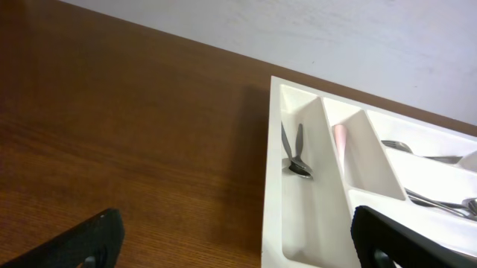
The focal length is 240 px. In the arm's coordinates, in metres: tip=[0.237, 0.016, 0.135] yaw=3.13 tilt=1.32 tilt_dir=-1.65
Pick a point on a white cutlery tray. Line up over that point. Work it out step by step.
White cutlery tray: at (310, 205)
Spot straight below the gripper: below the image
Error right in the image ≈ 0.131 m
Error up in the image ≈ 0.122 m
Image right, in the arm's axes = (cos(yaw), sin(yaw)) = (cos(3.13), sin(3.13)) = (-1.000, 0.012)
Image up, in the arm's axes = (-sin(yaw), cos(yaw)) = (-0.012, -1.000)
Move = error right * image right + error up * image up = 0.131 * (-1.000, 0.012) + 0.122 * (-0.012, -1.000) = (-0.132, -0.120) m
Goal = tip + move = (0.237, 0.016) + (-0.132, -0.120) = (0.105, -0.104) m
Length of the move = sqrt((-0.132)^2 + (-0.120)^2) = 0.178 m
Lined up to begin with (within 0.02 m)? 0.178 >= 0.02, so no
